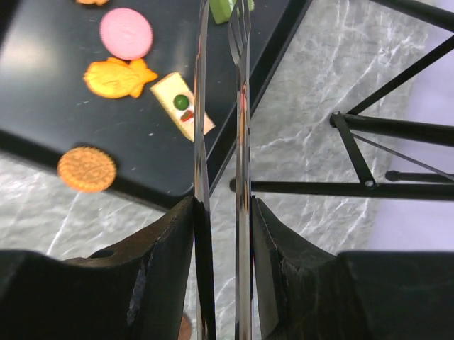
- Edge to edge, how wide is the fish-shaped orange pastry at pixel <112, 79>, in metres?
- 0.034m
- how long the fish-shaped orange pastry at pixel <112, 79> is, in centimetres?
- 6.4cm
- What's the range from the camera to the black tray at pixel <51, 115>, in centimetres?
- 25.5cm
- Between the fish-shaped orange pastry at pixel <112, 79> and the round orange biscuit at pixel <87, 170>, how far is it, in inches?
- 3.3in
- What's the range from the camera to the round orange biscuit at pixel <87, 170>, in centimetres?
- 25.0cm
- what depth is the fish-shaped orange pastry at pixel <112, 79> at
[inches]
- 9.9in
